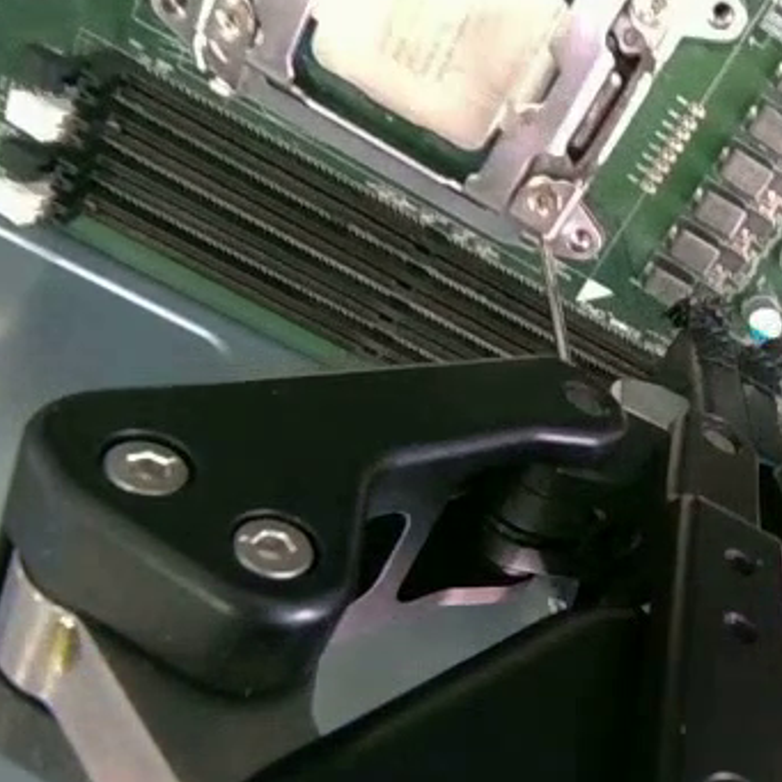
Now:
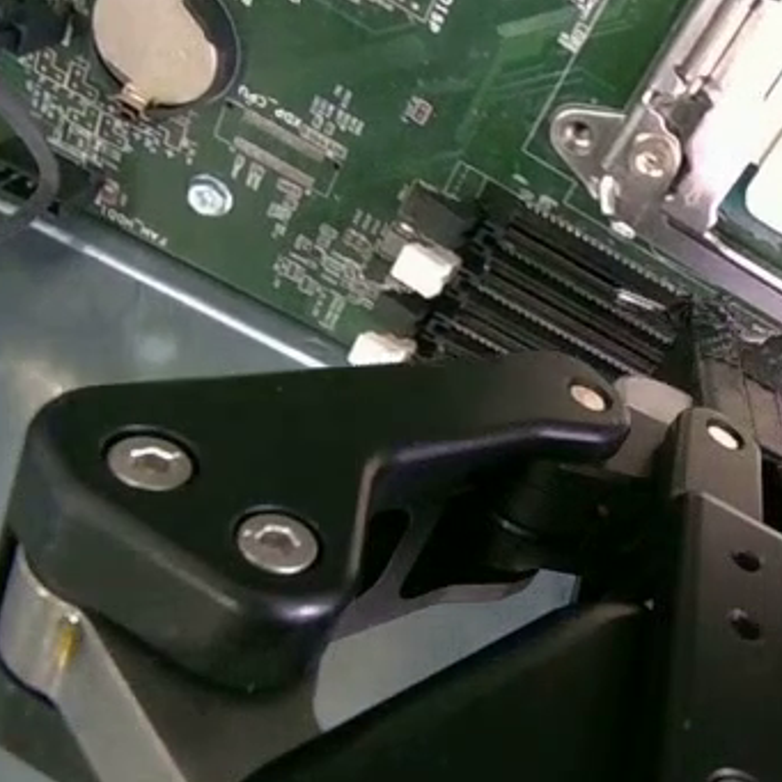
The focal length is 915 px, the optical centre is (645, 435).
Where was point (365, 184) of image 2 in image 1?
[3, 51]
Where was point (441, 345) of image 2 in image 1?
[90, 201]
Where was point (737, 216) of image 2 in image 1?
[313, 69]
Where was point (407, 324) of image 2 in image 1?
[31, 168]
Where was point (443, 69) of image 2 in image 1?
out of view
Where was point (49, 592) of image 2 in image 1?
on the gripper
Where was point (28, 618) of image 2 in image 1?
on the gripper
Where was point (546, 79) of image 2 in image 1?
out of view
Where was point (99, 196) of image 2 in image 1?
out of view
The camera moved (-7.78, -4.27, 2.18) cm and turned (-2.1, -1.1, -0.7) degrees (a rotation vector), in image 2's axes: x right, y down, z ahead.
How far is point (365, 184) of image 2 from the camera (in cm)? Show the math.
In image 1: (3, 51)
Lens distortion: too large to triangulate
Estimated depth ≈ 16.4 cm
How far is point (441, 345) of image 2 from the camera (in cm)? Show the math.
In image 1: (90, 201)
Lens distortion: too large to triangulate
Estimated depth ≈ 17.5 cm
